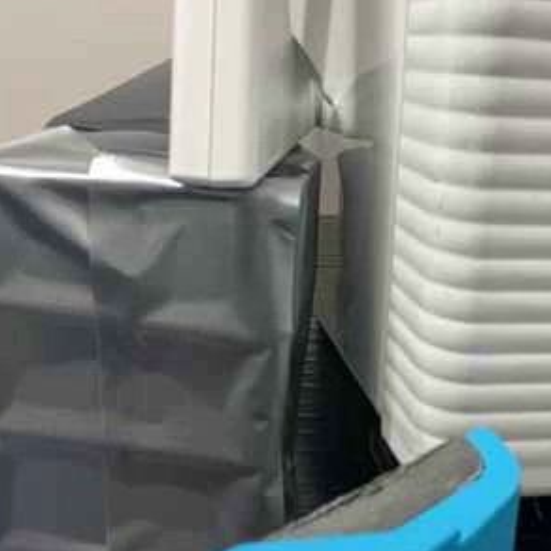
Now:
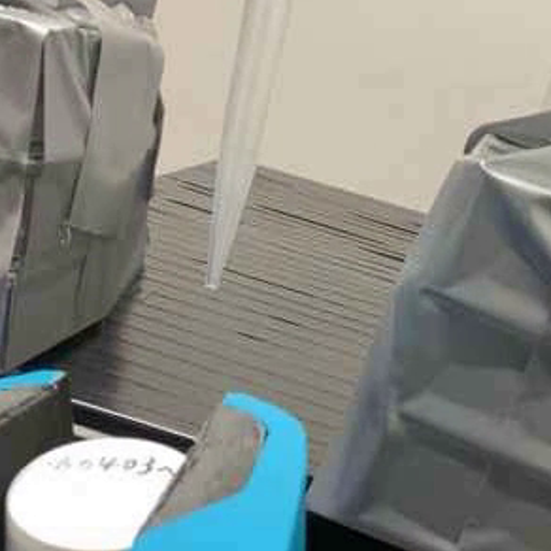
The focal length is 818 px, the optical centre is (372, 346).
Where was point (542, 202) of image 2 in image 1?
[42, 186]
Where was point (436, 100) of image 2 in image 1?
hidden
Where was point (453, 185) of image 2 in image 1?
out of view
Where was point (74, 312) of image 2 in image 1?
out of view
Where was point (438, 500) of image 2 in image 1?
[70, 507]
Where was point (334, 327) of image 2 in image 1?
hidden
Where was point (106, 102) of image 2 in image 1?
out of view
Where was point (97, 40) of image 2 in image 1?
out of view
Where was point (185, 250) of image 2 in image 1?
out of view
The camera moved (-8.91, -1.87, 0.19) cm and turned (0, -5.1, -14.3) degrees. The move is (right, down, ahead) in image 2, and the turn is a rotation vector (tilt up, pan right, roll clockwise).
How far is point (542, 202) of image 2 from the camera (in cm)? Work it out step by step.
Match in image 1: (42, 186)
Lens distortion: small
With the camera's turn undone = (42, 186) rotated by (0, 5.1, 14.3) degrees = (171, 125)
Shift in x = 171 - 542 = -371 px
Pixels from centre = 171 - 372 = -201 px
Depth = (focal length * move right - pixels from centre * move ahead) / shift = (818 * (-8.91) - (-201) * 0.19) / (-371) = (-7288.38 - (-38.19)) / (-371) = -7250.19 / (-371) = 19.5 cm
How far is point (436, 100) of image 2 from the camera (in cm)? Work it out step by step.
Match in image 1: hidden, so can't triangulate
Depth ~ 74.5 cm
